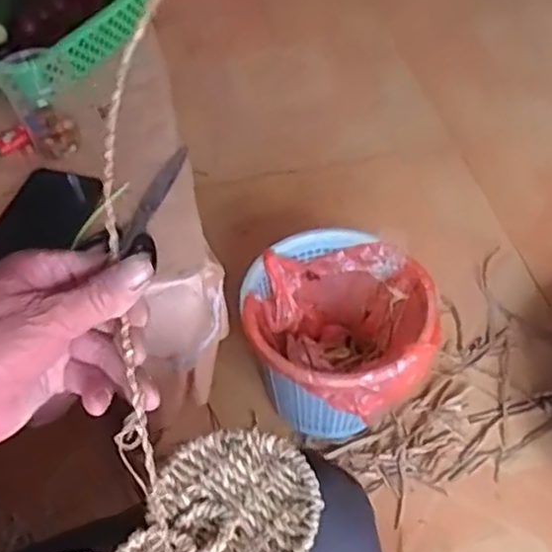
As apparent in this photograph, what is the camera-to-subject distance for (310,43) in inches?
63.45

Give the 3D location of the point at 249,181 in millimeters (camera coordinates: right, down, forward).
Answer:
(-49, -174, 1288)

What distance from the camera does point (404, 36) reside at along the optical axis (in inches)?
62.19

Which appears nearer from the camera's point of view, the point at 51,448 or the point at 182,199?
the point at 182,199

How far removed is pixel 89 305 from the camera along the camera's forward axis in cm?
34.0

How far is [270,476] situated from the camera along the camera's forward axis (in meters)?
0.40

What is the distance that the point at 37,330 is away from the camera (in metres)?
0.32

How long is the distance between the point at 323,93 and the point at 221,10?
36.5 cm

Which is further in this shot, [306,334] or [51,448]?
[306,334]

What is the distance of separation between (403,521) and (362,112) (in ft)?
2.94

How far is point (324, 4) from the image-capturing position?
1671 mm

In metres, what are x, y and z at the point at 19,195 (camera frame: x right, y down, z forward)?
(-0.246, -0.074, 0.656)

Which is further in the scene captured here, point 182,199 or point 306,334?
point 306,334

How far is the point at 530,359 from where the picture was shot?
3.353 ft

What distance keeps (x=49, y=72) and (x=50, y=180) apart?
4.53 inches

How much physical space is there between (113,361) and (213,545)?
0.12 m

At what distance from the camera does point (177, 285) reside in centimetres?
58.4

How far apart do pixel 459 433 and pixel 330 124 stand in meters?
0.73

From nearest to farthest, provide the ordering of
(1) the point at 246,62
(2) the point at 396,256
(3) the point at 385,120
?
(2) the point at 396,256, (3) the point at 385,120, (1) the point at 246,62

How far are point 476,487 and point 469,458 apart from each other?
0.143 ft

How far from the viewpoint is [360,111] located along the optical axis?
1.45 meters

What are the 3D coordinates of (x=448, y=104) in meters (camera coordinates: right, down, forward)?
(0.362, -0.351, 1.424)

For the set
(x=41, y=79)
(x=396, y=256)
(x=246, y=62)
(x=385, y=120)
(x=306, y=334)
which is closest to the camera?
(x=41, y=79)
